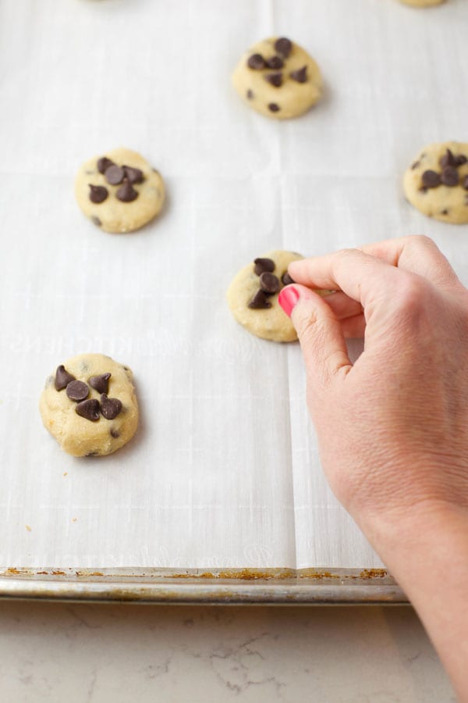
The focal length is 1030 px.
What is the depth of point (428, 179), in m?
0.584
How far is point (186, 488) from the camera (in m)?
0.503
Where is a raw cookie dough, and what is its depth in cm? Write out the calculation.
Pixel: (90, 405)
Opposite edges: (86, 354), (93, 455)
Size in pixels = √((93 − 86)² + (455 − 354)²) = 101 px
Real size ≈ 5.0 cm
Distance from the camera = focal length × real size / size in pixels = 1030 × 5.0 / 101 = 51.0 cm
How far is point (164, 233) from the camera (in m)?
0.578
